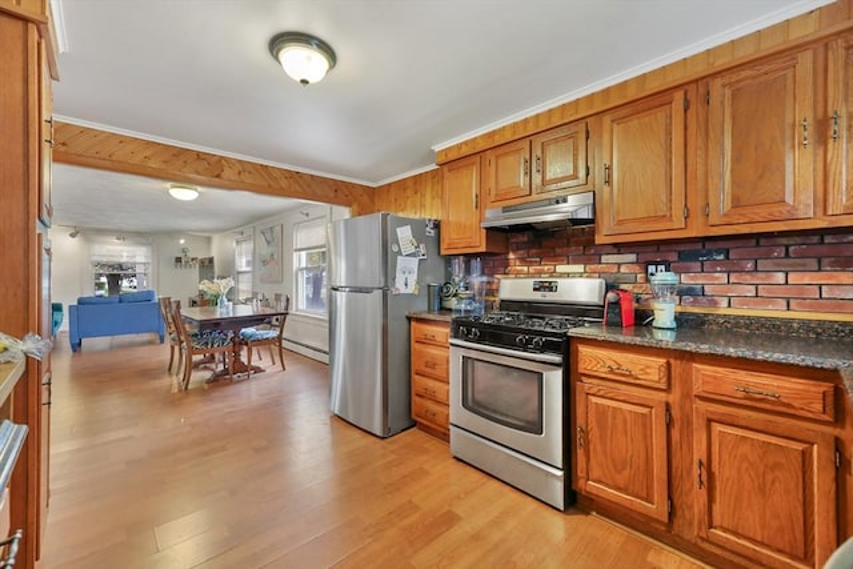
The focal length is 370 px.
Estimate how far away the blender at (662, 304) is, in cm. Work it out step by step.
Edge pixels: (664, 271), (664, 330)
Physical span ≈ 31.3 cm
Span in the image = 330 - 271 = 59 px
Depth = focal length × physical span / span in the image = 370 × 31.3 / 59 = 196.3 cm
